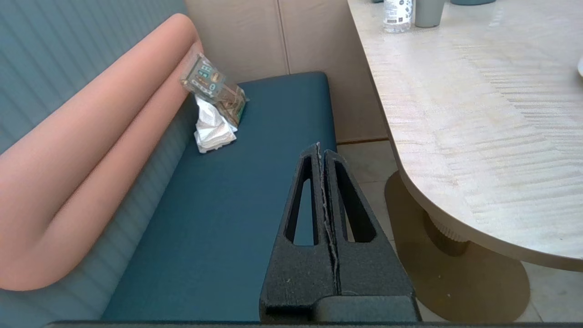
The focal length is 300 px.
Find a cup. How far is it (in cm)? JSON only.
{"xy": [432, 18], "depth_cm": 74.6}
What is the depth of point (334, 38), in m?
1.38
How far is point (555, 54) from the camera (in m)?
0.54
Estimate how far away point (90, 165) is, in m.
0.62
